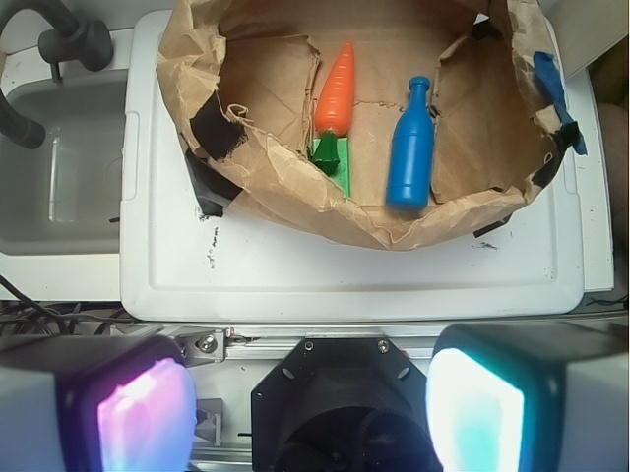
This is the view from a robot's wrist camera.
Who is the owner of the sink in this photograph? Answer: The photograph cannot show that.
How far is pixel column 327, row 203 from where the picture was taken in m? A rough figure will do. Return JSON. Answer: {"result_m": 0.17}
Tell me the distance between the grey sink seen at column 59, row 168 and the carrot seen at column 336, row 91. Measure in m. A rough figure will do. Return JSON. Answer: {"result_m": 0.30}
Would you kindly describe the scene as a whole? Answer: A crumpled brown paper bag patched with dark tape lies open on a white surface, with a blue bottle and an orange toy carrot inside it. A grey sink with a dark faucet is at the left. Parts of a gripper with two brightly glowing tips appear along the bottom of the view.
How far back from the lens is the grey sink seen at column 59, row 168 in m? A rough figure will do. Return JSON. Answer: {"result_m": 0.33}
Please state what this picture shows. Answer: The picture shows an open brown paper bag holding a toy carrot and a blue bottle, resting on a white surface beside a sink.
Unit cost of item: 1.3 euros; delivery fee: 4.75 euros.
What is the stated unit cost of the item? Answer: The stated unit cost is 1.3 euros.
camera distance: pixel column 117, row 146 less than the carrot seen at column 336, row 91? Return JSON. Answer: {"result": false}
